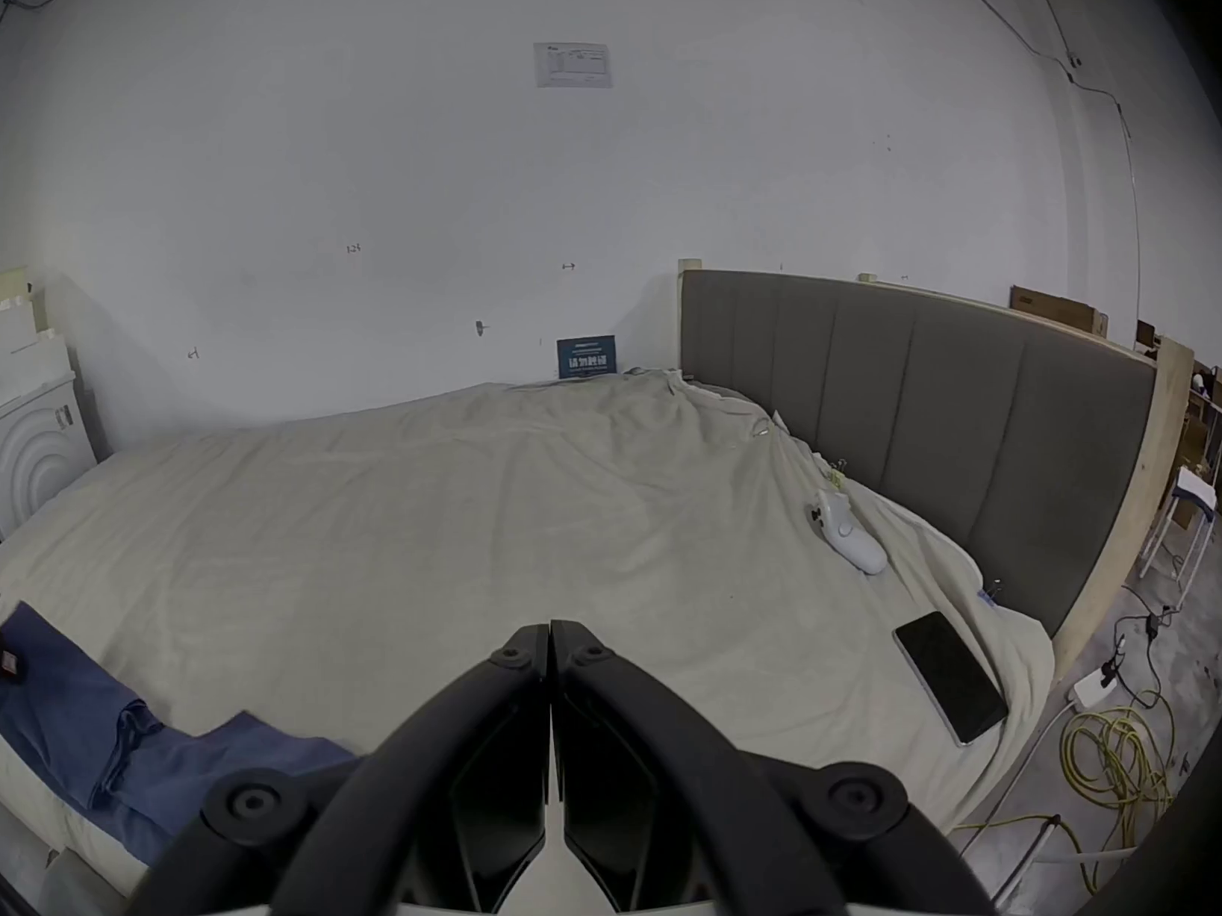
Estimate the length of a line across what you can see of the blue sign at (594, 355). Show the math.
True size ≈ 17.7 cm
Edge pixels: (557, 359), (615, 354)
Size in the image = √((615 - 557)² + (359 - 354)²) = 58 px
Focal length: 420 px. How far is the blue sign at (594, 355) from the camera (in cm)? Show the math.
Depth = focal length · true size / size in the image = 420 · 17.7 / 58 = 128.2 cm
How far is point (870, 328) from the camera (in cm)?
47.0
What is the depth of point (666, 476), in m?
0.62
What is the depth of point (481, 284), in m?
1.13
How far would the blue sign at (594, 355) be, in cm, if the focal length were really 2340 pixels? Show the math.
Depth = focal length · true size / size in the image = 2340 · 17.7 / 58 = 714.1 cm
